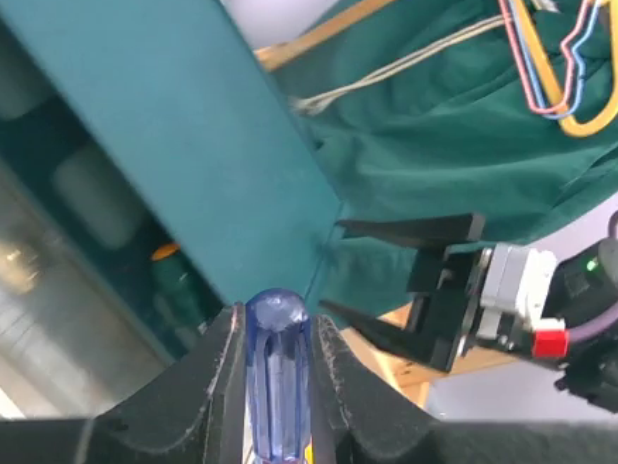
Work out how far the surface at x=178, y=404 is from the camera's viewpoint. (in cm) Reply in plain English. The distance between the lens and the surface at x=178, y=404 is 8.0 cm.
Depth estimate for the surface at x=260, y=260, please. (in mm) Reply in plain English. Measured from the camera, the surface at x=260, y=260 is 400 mm away.
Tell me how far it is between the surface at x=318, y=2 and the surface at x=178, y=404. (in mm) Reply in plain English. Measured in 3D, the distance from the surface at x=318, y=2 to the surface at x=178, y=404 is 806 mm.
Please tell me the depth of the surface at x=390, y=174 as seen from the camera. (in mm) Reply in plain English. In this image, the depth of the surface at x=390, y=174 is roughly 639 mm.
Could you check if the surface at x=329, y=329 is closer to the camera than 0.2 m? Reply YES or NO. YES.
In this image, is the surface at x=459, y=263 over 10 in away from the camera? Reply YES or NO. YES.
